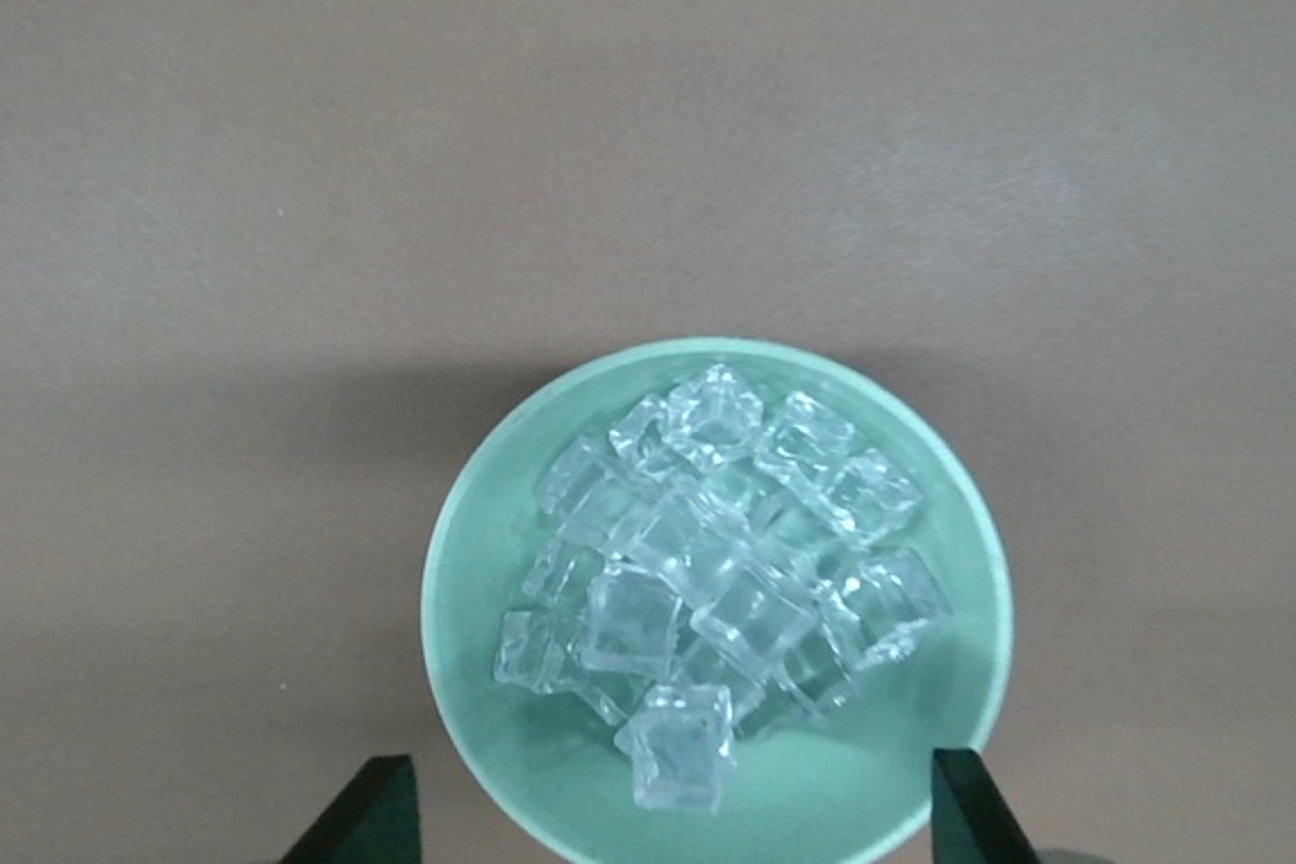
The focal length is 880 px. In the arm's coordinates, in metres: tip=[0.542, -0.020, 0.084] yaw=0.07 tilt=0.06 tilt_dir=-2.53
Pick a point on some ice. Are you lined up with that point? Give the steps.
Ice: at (674, 740)
Going straight down, the gripper lands at: (699, 653)
Offset right in the picture ≈ -0.007 m
Offset up in the picture ≈ -0.022 m
Picture right, in the arm's axes = (cos(yaw), sin(yaw)) = (cos(0.07), sin(0.07)) = (0.998, 0.070)
Picture up, in the arm's axes = (-sin(yaw), cos(yaw)) = (-0.070, 0.998)
Move = offset right × picture right + offset up × picture up = -0.007 × (0.998, 0.070) + (-0.022) × (-0.070, 0.998) = (-0.005, -0.022) m
New position = tip + move = (0.542, -0.020) + (-0.005, -0.022) = (0.537, -0.042) m
Distance to move = √((-0.005)² + (-0.022)²) = 0.023 m
Lined up (within 0.02 m)? 0.023 ≥ 0.02, so no
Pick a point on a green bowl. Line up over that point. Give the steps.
Green bowl: at (831, 796)
Going straight down, the gripper lands at: (699, 653)
Offset right in the picture ≈ 0.032 m
Offset up in the picture ≈ -0.032 m
Picture right, in the arm's axes = (cos(yaw), sin(yaw)) = (cos(0.07), sin(0.07)) = (0.998, 0.070)
Picture up, in the arm's axes = (-sin(yaw), cos(yaw)) = (-0.070, 0.998)
Move = offset right × picture right + offset up × picture up = 0.032 × (0.998, 0.070) + (-0.032) × (-0.070, 0.998) = (0.034, -0.030) m
New position = tip + move = (0.542, -0.020) + (0.034, -0.030) = (0.576, -0.050) m
Distance to move = √(0.034² + (-0.030)²) = 0.045 m
Lined up to begin with (within 0.02 m)? 0.045 ≥ 0.02, so no
